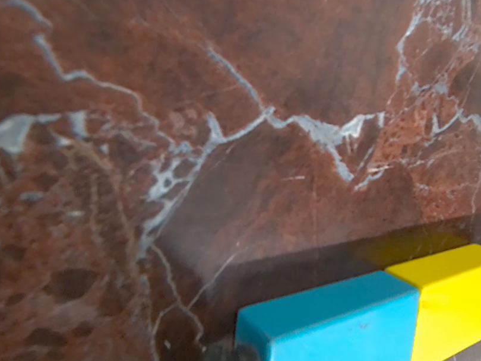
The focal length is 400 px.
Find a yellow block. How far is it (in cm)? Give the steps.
Position in the image: (461, 279)
Edge pixels: (441, 253), (467, 347)
Apparent span = √((467 − 441)² + (347 − 253)²) = 98 px
Real span ≈ 3.4 cm
Distance from the camera = focal length × real span ÷ apparent span = 400 × 3.4 ÷ 98 = 13.9 cm
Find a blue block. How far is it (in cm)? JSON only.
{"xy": [334, 336], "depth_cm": 10.3}
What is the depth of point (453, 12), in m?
0.136
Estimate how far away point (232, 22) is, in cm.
9.1
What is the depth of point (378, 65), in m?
0.120
